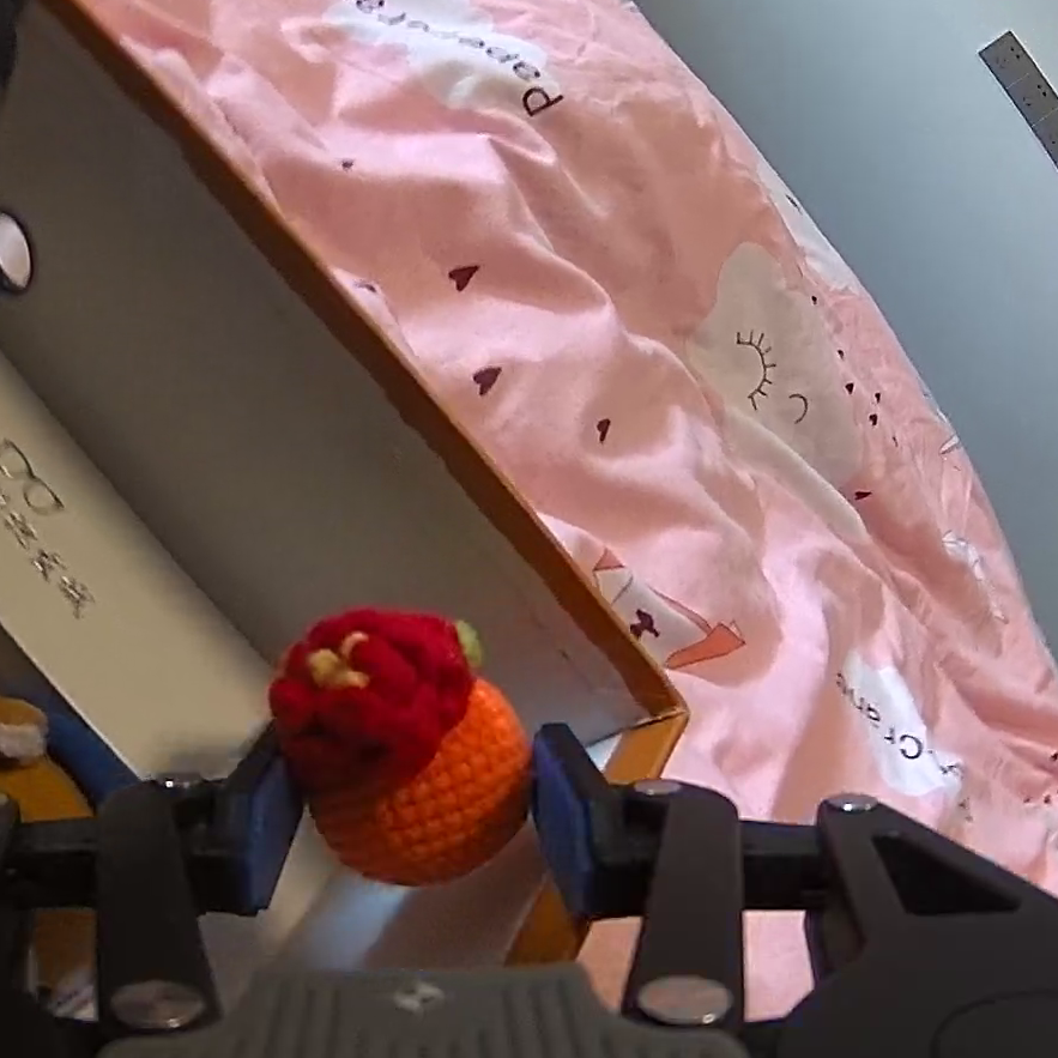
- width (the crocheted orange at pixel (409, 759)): 3 cm
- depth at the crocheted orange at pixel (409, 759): 13 cm
